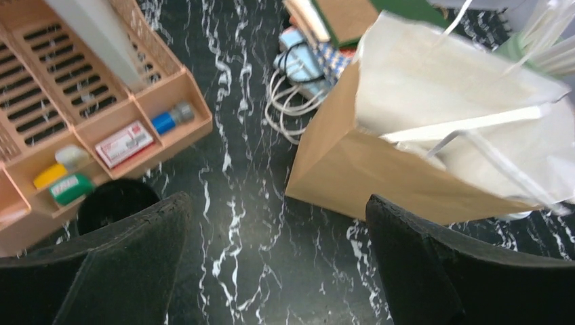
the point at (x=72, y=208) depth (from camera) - 15 inches
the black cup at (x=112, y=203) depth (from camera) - 14 inches
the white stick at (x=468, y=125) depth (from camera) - 14 inches
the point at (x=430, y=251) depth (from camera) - 3 inches
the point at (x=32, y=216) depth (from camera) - 13 inches
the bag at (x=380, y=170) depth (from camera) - 11 inches
